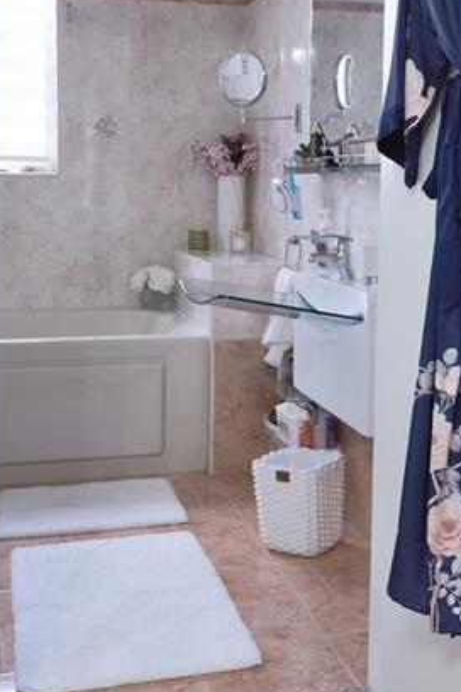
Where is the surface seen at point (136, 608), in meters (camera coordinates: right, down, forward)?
(-0.25, 0.69, 2.68)

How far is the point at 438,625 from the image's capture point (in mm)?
1695

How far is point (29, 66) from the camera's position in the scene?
4474mm

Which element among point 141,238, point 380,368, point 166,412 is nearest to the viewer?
point 380,368

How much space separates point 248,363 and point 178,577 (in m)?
1.14

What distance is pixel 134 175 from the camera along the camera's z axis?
4573 millimetres

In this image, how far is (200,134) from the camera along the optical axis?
15.0 ft

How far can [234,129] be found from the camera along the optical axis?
4.58 metres

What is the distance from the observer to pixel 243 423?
12.7ft

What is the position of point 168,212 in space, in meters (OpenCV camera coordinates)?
(-0.30, -0.64, 4.64)

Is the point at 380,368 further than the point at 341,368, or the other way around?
the point at 341,368

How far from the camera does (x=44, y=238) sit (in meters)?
4.53

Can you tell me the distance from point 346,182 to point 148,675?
1.67 metres

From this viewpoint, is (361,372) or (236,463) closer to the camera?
(361,372)

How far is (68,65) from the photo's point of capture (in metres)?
4.41

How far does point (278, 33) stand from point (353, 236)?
49.3 inches

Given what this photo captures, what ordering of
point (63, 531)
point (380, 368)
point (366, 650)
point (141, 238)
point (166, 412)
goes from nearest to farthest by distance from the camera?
point (380, 368) → point (366, 650) → point (63, 531) → point (166, 412) → point (141, 238)

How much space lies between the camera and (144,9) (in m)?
4.43

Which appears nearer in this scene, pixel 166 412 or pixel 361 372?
pixel 361 372

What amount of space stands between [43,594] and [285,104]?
2110 millimetres

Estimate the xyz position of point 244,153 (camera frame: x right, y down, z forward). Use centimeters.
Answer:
(7, -89, 439)

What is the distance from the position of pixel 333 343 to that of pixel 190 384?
47.8 inches

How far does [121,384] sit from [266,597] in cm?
124
